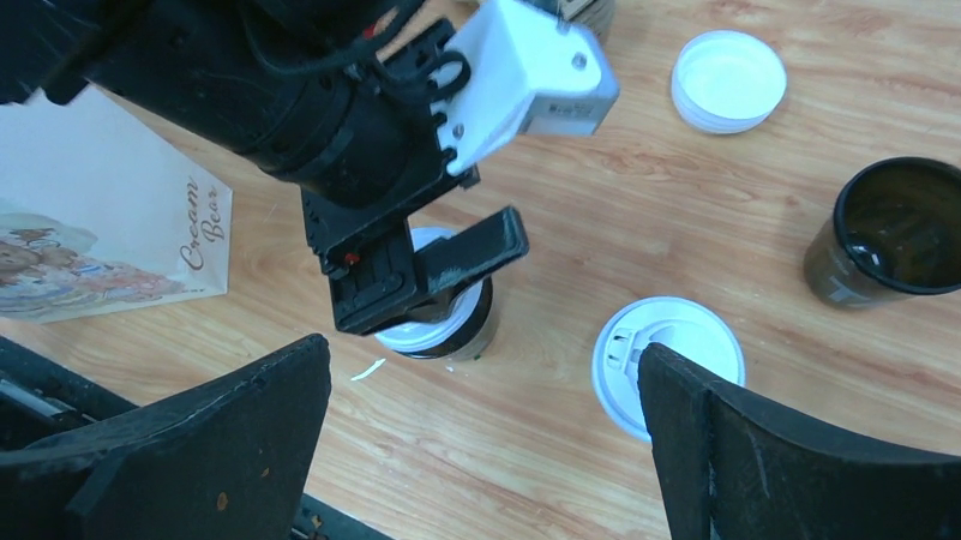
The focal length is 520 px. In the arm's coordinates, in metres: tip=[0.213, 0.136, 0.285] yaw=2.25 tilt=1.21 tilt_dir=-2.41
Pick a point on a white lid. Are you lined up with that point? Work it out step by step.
White lid: pixel (668, 321)
Spot straight below the gripper: (553, 418)
Gap right in the image ≈ 0.080 m
Gap up in the image ≈ 0.048 m
Image right, in the arm's axes = (cos(yaw), sin(yaw)) = (cos(2.25), sin(2.25)) = (-0.628, 0.778)
Image up, in the arm's axes = (-sin(yaw), cos(yaw)) = (-0.778, -0.628)
Move = gap right · image right + gap up · image up = 0.080 · (-0.628, 0.778) + 0.048 · (-0.778, -0.628) = (-0.088, 0.032) m
Target = tip + move = (0.213, 0.136) + (-0.088, 0.032) = (0.125, 0.168) m
Distance to move = √((-0.088)² + 0.032²) = 0.094 m
Lined up (within 0.02 m)? 0.094 ≥ 0.02, so no
